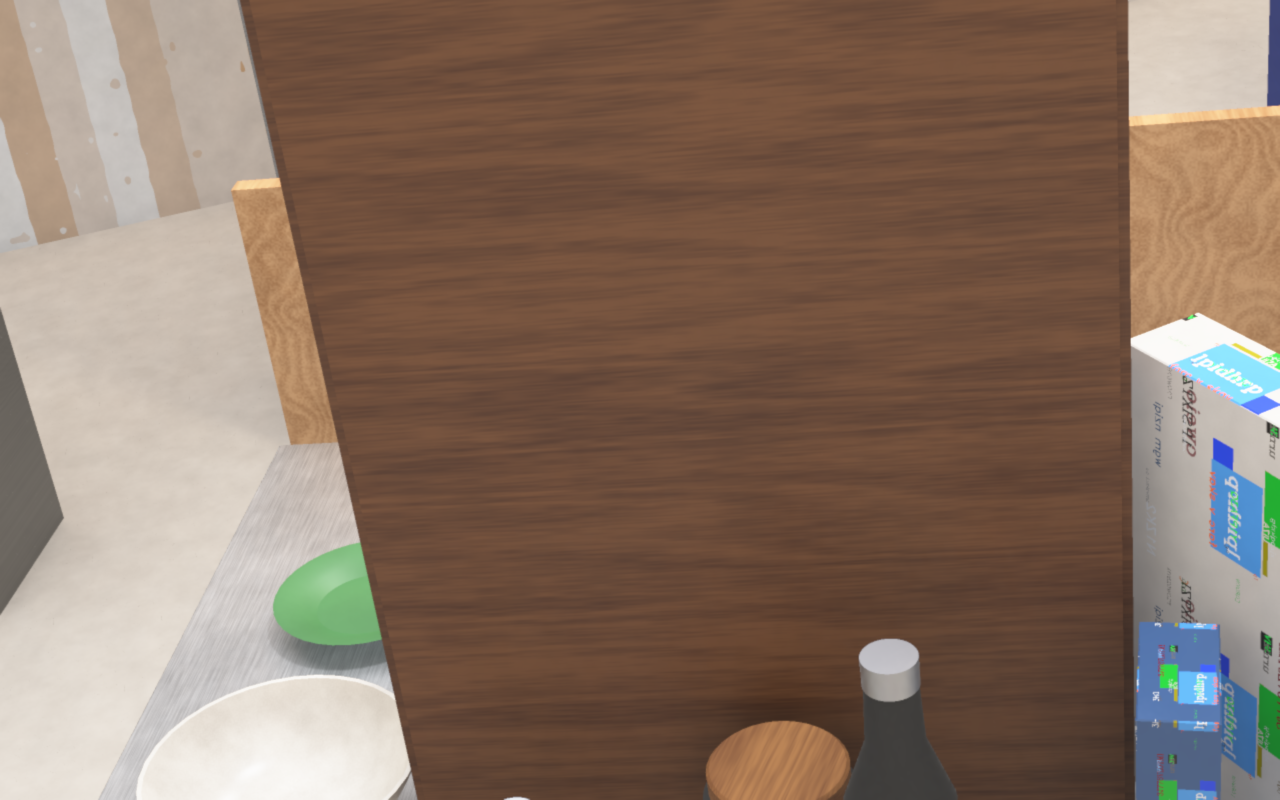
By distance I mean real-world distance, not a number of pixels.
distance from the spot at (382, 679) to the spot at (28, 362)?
8.9 feet.
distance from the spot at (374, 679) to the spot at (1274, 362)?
2.3 feet.
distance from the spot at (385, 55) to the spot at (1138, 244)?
2.7 feet.
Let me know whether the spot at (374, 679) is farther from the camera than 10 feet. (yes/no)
No.
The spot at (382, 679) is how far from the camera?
4.8 feet.
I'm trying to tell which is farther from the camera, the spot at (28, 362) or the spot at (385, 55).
The spot at (28, 362).
